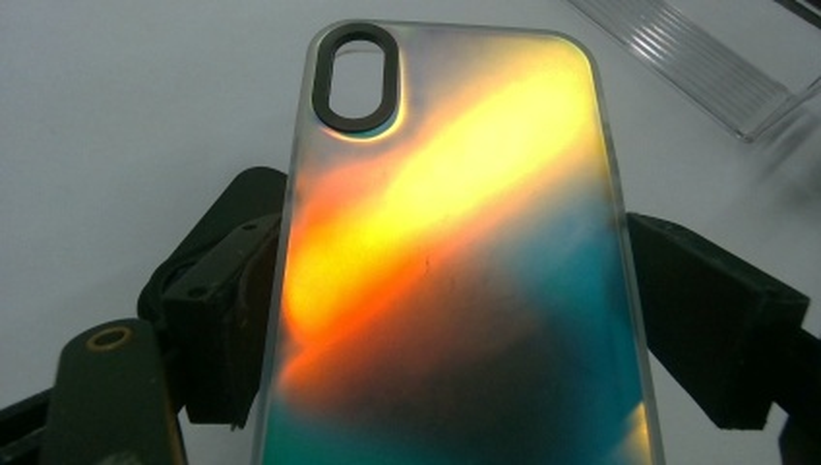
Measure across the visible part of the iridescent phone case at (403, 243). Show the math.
Physical size ≈ 6.6 cm
Edges: (281, 243), (626, 243)
Size in the image = 626 − 281 = 345 px
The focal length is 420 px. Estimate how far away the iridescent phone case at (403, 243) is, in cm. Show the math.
Distance from the camera = focal length × physical size / size in the image = 420 × 6.6 / 345 = 8.0 cm
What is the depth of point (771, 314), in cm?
6.7
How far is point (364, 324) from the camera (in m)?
0.07
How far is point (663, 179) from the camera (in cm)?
23.5
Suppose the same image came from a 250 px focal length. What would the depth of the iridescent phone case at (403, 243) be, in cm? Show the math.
Distance from the camera = focal length × physical size / size in the image = 250 × 6.6 / 345 = 4.8 cm
